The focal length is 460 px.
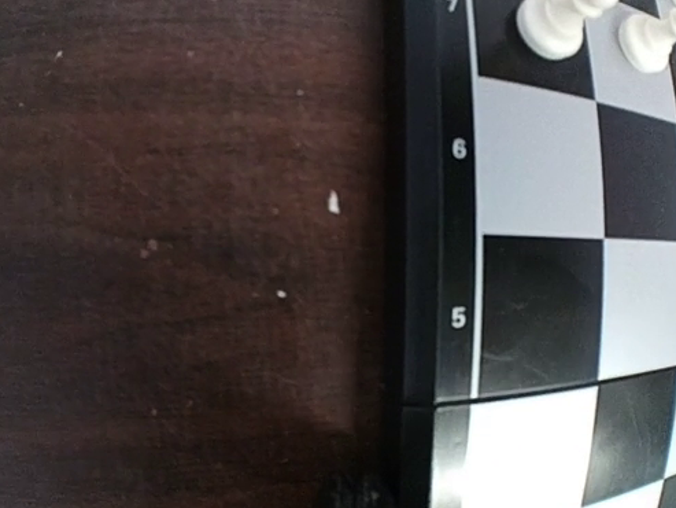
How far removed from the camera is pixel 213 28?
91 millimetres

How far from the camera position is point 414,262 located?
0.309 ft

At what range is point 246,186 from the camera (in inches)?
3.63

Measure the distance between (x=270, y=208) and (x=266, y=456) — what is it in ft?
0.173

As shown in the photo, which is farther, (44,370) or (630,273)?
(630,273)

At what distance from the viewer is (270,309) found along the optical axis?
9.3 centimetres

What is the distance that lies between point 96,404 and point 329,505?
0.052m

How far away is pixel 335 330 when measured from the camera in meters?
0.095

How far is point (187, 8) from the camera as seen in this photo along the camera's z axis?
90mm

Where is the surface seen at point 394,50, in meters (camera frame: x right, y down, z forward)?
(0.013, -0.046, 0.097)

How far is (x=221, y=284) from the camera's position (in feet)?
0.299

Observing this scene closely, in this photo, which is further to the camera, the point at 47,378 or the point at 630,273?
the point at 630,273

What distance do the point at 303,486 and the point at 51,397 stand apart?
5.9 centimetres

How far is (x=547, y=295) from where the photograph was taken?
0.099 metres

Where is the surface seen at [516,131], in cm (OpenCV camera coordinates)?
(4.1, -2.8, 9.8)

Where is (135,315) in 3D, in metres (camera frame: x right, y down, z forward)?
(-0.041, 0.012, 0.088)

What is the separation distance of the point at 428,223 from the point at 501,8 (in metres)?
0.058

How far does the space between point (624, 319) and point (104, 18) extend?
0.479 ft

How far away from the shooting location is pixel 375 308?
97mm

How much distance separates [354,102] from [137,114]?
0.047m
